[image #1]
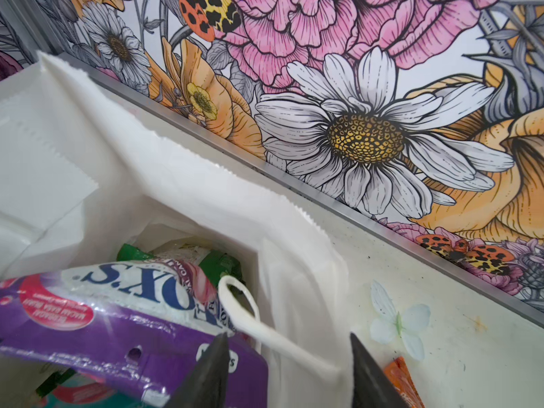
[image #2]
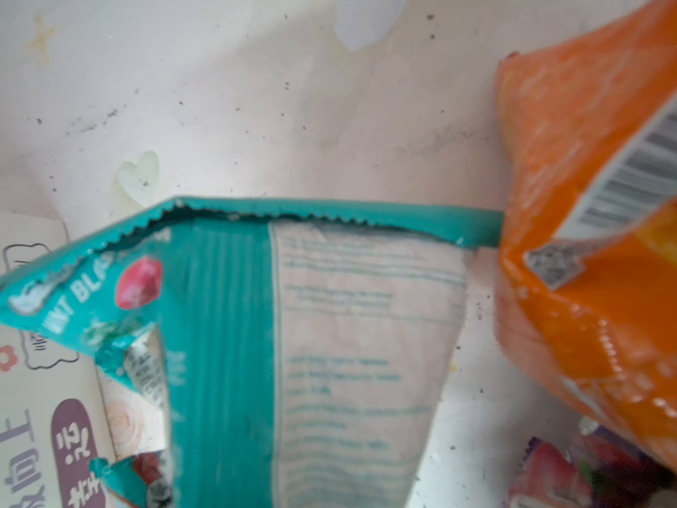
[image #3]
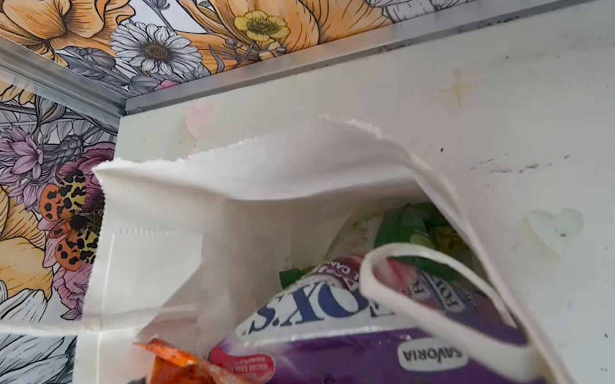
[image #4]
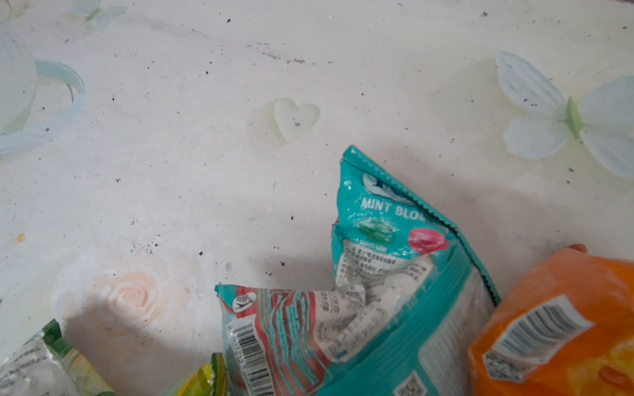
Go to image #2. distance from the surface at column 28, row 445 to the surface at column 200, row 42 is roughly 0.227m
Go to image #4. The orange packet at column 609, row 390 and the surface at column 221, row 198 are 0.206m apart.
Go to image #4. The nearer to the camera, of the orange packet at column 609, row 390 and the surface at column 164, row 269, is the orange packet at column 609, row 390.
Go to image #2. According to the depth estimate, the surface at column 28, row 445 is 0.131m from the camera.
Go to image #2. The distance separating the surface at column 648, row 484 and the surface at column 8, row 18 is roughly 0.430m.
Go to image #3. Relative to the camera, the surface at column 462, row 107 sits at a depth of 0.354m.
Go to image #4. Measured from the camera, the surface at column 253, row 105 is 0.250m away.
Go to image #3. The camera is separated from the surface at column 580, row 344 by 0.283m.
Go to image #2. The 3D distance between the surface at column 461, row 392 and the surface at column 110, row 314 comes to 0.153m.
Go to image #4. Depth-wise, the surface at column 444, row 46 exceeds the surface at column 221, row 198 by 0.059m.
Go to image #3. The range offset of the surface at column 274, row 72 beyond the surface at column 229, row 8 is 0.072m.
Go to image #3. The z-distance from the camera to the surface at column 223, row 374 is 0.147m.
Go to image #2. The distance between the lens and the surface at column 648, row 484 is 0.105m.
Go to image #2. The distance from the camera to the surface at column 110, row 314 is 0.058m.
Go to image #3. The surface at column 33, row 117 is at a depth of 0.548m.
